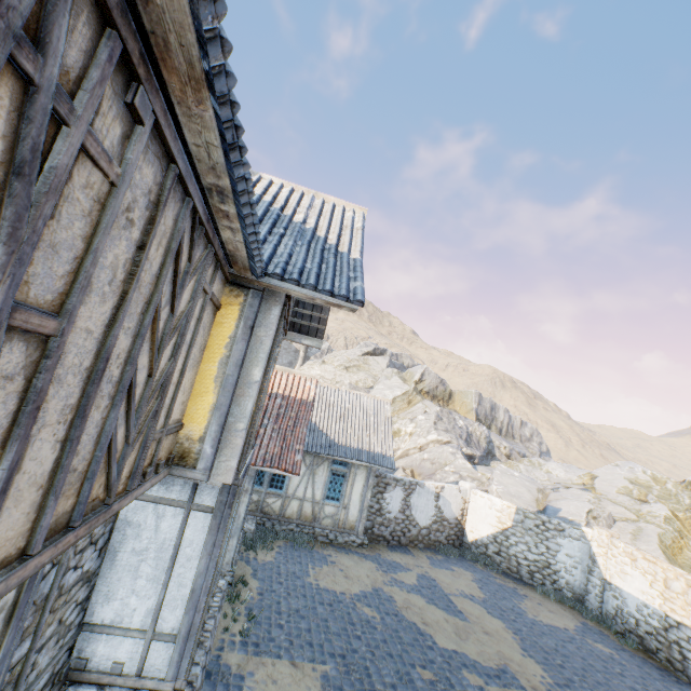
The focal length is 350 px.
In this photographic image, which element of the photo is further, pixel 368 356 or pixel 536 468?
pixel 368 356

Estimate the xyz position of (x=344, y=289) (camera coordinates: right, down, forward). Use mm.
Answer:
(-8, -847, 5262)

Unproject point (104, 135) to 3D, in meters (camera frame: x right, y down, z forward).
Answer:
(-1.24, -1.08, 1.78)

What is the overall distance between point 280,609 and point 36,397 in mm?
9931

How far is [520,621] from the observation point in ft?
38.1

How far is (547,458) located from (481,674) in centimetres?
3487

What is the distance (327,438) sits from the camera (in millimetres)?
15219

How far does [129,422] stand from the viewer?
3.02 meters

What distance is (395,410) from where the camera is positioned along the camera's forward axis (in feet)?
124

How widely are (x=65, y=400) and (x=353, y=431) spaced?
47.5 ft

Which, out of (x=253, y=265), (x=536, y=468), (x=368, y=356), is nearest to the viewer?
(x=253, y=265)

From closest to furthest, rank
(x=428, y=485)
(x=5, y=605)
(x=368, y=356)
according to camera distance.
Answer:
(x=5, y=605), (x=428, y=485), (x=368, y=356)

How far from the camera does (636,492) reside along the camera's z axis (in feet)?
65.3

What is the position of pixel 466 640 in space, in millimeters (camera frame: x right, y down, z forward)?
(3422, 8320, 9734)

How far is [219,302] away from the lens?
199 inches

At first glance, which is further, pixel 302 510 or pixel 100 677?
pixel 302 510

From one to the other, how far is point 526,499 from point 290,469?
14.9 meters

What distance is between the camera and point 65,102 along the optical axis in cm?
146

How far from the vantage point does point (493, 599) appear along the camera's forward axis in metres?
12.8

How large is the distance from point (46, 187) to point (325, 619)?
11.1m

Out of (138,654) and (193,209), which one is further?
(138,654)

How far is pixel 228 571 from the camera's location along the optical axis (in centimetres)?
958

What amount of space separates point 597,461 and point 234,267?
79.9 metres
